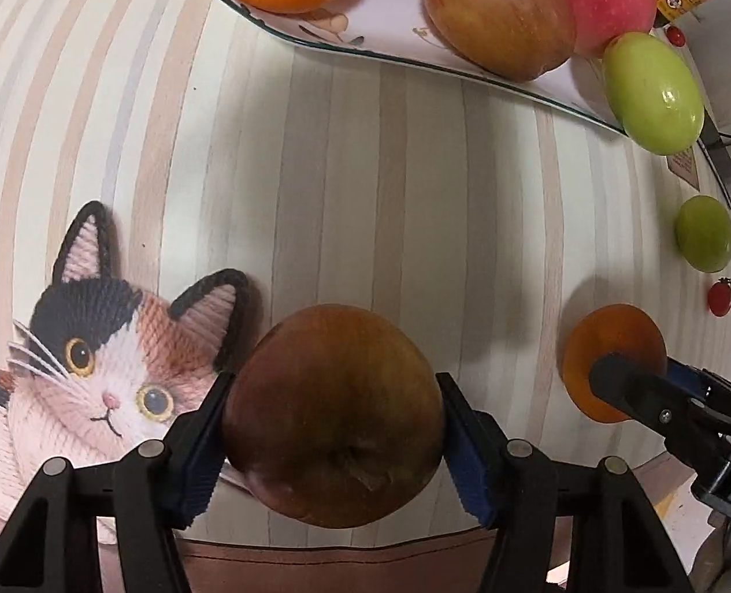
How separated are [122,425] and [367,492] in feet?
0.345

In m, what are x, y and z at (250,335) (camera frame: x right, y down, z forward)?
(-0.042, 0.015, 0.125)

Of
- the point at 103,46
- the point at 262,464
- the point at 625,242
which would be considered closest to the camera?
the point at 262,464

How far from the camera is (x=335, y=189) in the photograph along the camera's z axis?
0.130 m

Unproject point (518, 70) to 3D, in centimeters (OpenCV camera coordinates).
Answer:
(6.7, -9.4, 11.8)

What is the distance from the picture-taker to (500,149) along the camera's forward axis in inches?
5.75

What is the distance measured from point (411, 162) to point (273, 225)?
0.060 m

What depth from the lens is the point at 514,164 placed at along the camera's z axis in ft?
0.486

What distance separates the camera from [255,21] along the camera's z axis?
0.098 m

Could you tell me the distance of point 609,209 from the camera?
16.6 cm

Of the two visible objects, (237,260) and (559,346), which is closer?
(237,260)

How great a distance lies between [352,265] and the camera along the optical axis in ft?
0.436

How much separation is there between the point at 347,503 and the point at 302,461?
0.017 meters

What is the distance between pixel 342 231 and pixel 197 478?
0.317ft

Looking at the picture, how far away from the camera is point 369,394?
80mm

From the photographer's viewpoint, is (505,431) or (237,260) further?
(505,431)

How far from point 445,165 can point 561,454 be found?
16.5cm

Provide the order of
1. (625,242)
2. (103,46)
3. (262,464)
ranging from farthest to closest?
(625,242) → (103,46) → (262,464)

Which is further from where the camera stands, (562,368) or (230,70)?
(562,368)

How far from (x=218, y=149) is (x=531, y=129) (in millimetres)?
146

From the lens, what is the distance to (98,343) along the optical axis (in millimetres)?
111

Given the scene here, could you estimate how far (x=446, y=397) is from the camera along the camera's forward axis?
0.098 metres

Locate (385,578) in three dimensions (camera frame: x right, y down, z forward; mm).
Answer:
(15, 149, 145)
